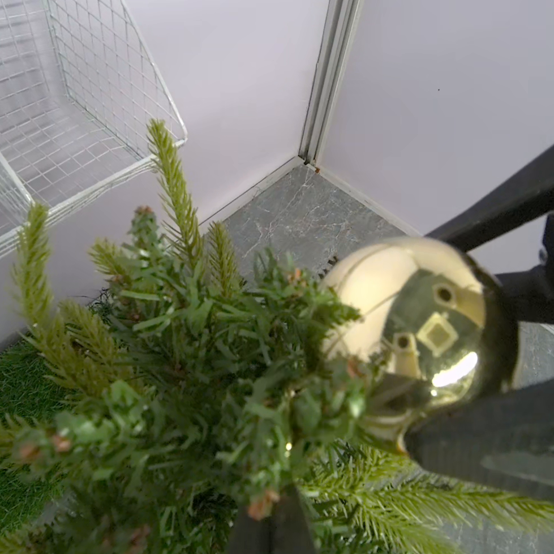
For the fingertips to meet the gold ornament, what sideways, vertical and forward/back shift is required?
To get to the gold ornament: 4.0cm right, 4.3cm up and 1.0cm forward.
